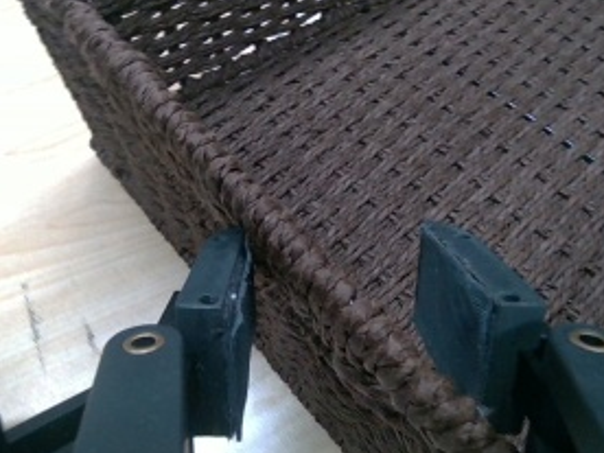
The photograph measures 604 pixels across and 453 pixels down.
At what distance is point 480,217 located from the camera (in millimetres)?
213

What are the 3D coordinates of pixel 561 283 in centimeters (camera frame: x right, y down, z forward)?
(10.7, 2.4, 19.8)

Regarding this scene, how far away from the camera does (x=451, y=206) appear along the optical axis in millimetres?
215

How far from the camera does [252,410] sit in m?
0.183

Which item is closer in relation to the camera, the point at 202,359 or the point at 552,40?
the point at 202,359

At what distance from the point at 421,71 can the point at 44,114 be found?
0.681 feet

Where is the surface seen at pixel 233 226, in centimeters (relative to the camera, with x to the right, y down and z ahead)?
(-1.4, 0.0, 9.9)

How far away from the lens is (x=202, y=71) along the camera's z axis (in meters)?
0.237

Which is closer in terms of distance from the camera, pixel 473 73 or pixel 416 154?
pixel 416 154

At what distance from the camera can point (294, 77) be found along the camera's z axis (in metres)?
0.255

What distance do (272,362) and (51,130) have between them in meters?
0.177

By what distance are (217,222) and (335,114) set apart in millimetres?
145

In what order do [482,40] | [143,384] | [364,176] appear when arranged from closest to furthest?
[143,384]
[364,176]
[482,40]

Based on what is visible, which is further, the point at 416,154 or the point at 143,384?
the point at 416,154

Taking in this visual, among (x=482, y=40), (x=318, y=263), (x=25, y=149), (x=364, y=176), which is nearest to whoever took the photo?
(x=318, y=263)

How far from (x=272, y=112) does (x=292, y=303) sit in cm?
16.5

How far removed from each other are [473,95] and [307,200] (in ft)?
0.361

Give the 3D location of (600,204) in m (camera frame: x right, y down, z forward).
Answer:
(0.135, -0.010, 0.218)

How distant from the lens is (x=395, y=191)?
0.720 feet

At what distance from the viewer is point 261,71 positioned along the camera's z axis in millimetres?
257

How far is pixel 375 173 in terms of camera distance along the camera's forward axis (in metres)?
0.224

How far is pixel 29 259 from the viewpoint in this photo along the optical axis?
0.699ft

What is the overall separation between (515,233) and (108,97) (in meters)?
0.171
